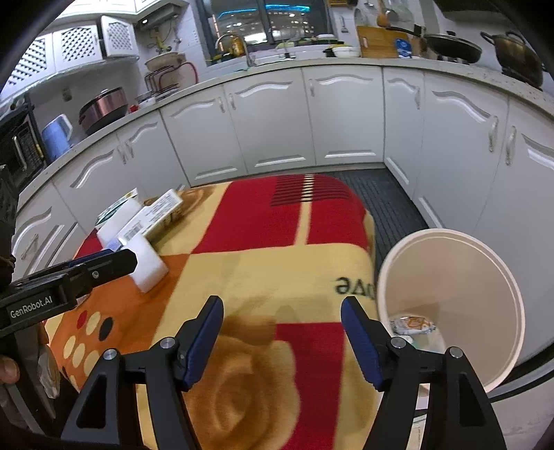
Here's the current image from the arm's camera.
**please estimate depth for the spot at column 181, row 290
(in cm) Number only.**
20.6

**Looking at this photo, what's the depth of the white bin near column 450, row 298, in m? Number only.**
0.321

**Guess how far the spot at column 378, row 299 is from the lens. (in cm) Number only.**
22.7

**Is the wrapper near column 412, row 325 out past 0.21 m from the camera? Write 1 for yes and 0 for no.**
1

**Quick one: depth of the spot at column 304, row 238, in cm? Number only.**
22.3

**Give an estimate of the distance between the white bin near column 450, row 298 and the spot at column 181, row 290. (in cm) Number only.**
47.1

